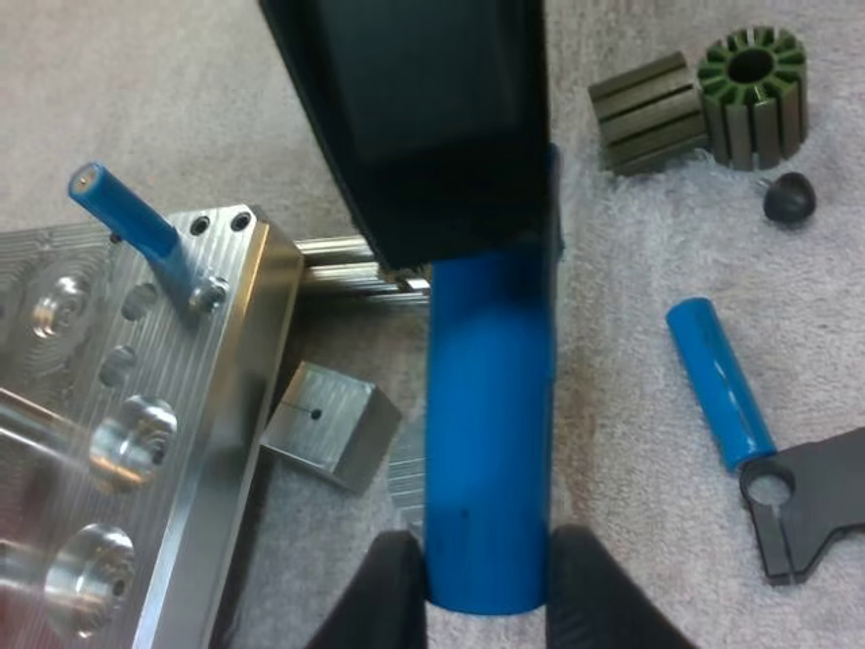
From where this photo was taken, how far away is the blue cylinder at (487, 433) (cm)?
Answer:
About 9.3cm
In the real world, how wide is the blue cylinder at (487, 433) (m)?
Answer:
About 0.015m
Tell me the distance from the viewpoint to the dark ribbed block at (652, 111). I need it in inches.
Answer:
About 13.2in
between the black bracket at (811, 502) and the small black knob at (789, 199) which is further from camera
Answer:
The small black knob
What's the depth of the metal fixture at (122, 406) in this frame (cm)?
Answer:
About 33.5cm
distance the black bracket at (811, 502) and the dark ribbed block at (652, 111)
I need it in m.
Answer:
About 0.164m
